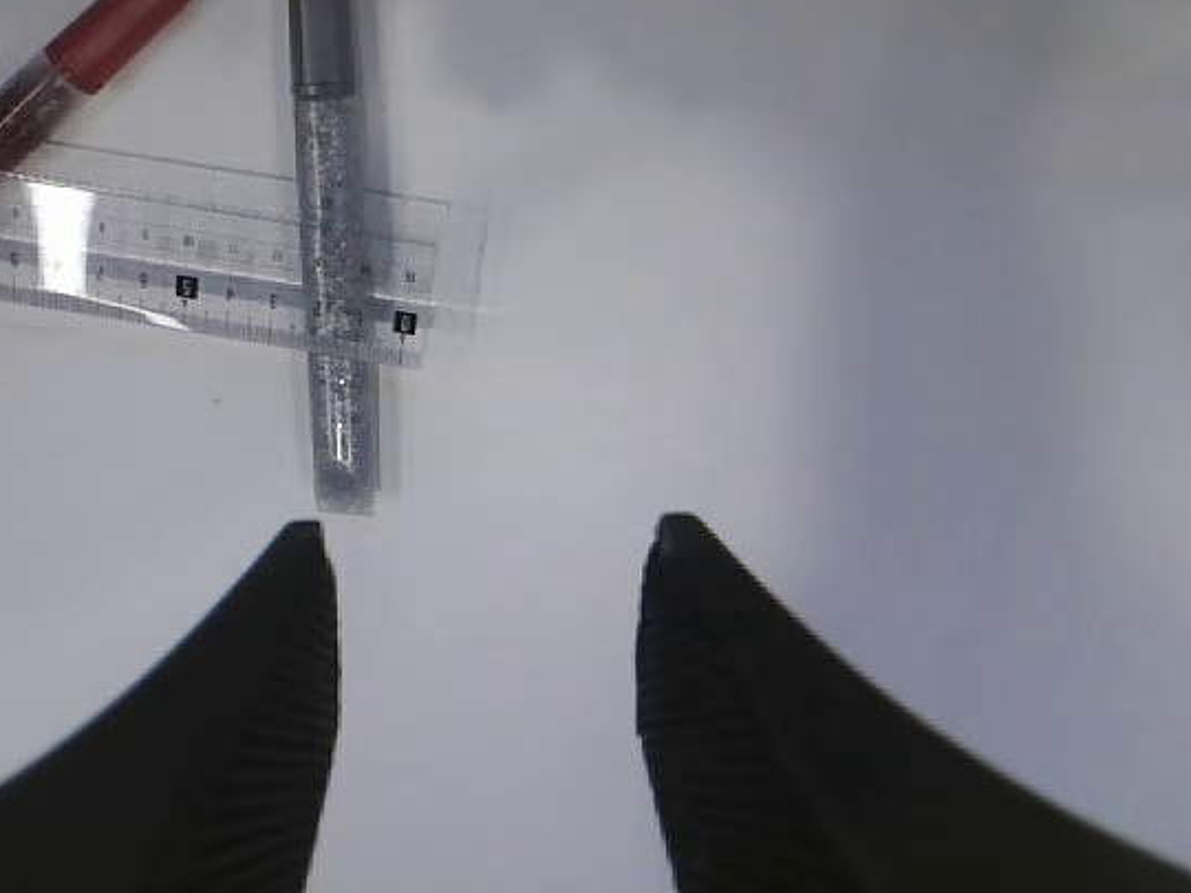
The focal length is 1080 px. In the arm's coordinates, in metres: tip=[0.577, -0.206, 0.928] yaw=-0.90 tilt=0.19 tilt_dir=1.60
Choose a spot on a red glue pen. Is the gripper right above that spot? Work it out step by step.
Red glue pen: pixel (3, 111)
Going straight down, the gripper lands at: (559, 260)
Gap right in the picture ≈ -0.123 m
Gap up in the picture ≈ 0.031 m
Picture right, in the arm's axes = (cos(yaw), sin(yaw)) = (cos(-0.90), sin(-0.90)) = (0.622, -0.783)
Picture up, in the arm's axes = (-sin(yaw), cos(yaw)) = (0.783, 0.622)
Move = gap right · picture right + gap up · picture up = -0.123 · (0.622, -0.783) + 0.031 · (0.783, 0.622) = (-0.052, 0.116) m
New position = tip + move = (0.577, -0.206) + (-0.052, 0.116) = (0.525, -0.090) m
Distance to move = √((-0.052)² + 0.116²) = 0.127 m
Lined up (within 0.02 m)? 0.127 ≥ 0.02, so no
